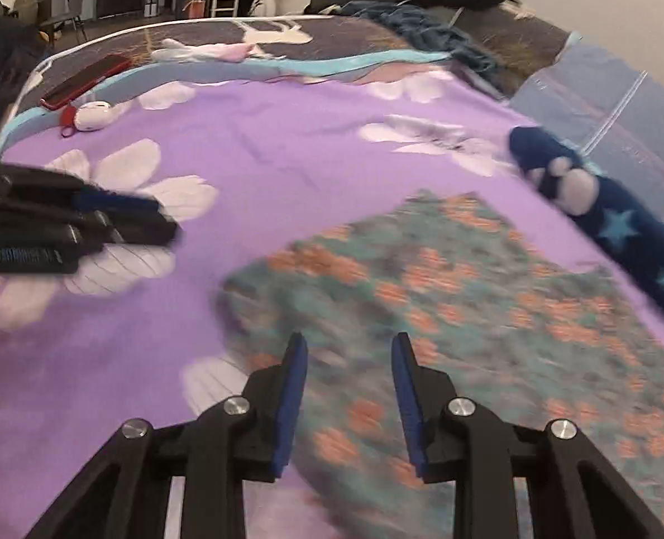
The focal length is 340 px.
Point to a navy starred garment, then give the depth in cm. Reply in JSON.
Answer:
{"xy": [611, 225], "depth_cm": 32.4}

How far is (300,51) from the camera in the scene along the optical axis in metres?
0.637

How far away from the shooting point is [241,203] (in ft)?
0.912

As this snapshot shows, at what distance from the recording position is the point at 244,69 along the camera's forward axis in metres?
0.483

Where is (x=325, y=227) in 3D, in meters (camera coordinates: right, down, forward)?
(-0.005, -0.033, 0.268)

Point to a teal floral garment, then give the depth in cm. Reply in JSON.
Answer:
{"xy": [488, 325], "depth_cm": 21.5}

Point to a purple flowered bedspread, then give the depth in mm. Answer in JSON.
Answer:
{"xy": [293, 163], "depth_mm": 348}

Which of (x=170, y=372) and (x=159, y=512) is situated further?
(x=170, y=372)

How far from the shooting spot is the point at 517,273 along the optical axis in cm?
25.8

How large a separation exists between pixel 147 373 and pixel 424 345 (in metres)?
0.160

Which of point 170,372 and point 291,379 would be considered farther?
point 170,372

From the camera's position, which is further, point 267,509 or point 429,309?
point 429,309

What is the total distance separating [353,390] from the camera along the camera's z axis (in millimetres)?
176

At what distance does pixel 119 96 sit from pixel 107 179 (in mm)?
192

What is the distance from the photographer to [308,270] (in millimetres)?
221

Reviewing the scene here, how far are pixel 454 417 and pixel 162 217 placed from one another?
16.8cm

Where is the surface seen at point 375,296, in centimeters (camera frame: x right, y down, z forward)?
(2.8, 1.7, 22.0)

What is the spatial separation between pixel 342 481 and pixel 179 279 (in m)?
0.155

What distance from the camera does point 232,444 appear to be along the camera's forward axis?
6.8 centimetres

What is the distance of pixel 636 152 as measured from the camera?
619mm
